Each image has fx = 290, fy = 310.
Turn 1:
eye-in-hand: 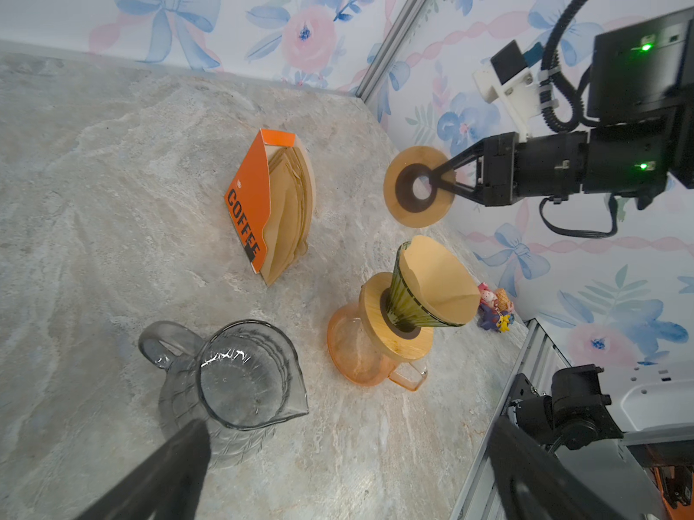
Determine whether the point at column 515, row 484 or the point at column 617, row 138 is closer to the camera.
The point at column 515, row 484.
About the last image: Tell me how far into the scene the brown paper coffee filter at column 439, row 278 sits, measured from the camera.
Approx. 31.9 cm.
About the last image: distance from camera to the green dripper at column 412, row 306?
Approx. 26.9 cm.
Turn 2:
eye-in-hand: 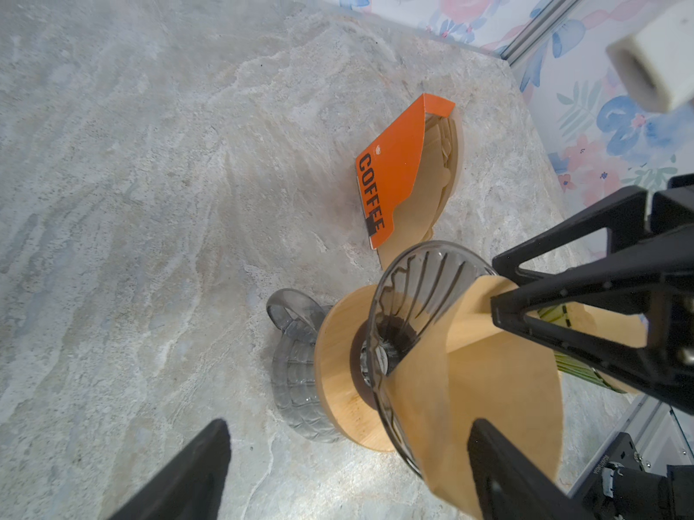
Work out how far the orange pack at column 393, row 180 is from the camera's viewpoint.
Approx. 31.3 cm.
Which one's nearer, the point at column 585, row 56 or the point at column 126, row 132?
The point at column 126, row 132.
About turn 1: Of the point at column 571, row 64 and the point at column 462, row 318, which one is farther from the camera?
The point at column 571, row 64.
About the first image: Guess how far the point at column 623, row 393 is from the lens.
Approx. 36.2 cm.
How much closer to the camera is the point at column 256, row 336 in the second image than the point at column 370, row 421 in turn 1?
9.2 cm.
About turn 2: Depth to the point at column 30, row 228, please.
Approx. 21.8 cm.
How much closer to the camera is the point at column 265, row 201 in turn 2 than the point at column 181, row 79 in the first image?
17.3 cm.
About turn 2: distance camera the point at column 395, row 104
Approx. 45.0 cm.
